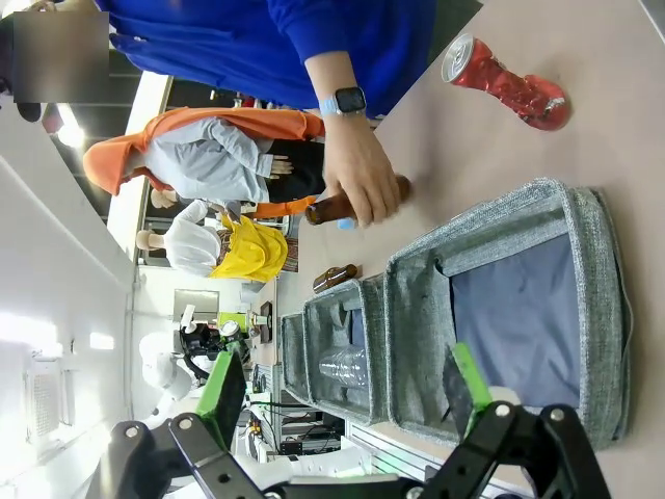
depth reading for the spot at column 306, row 155 - 5 feet
depth to the spot at column 45, row 402 - 7 feet
the spot at column 261, row 278 distance from lens - 9 feet
